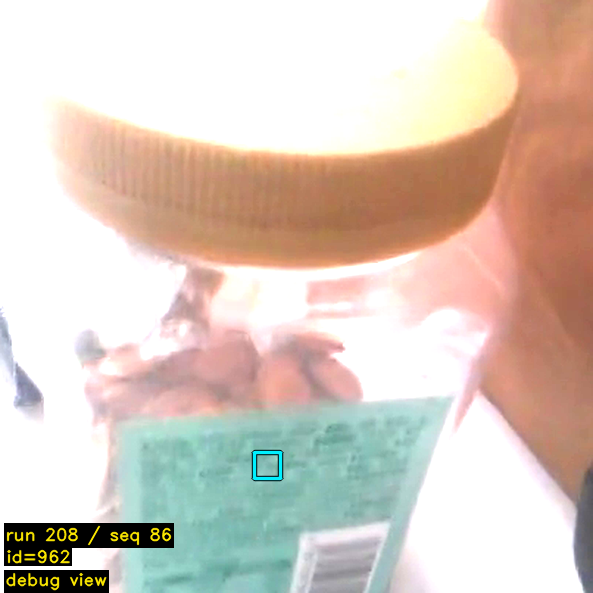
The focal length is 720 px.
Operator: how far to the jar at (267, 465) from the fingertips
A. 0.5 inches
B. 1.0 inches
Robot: A
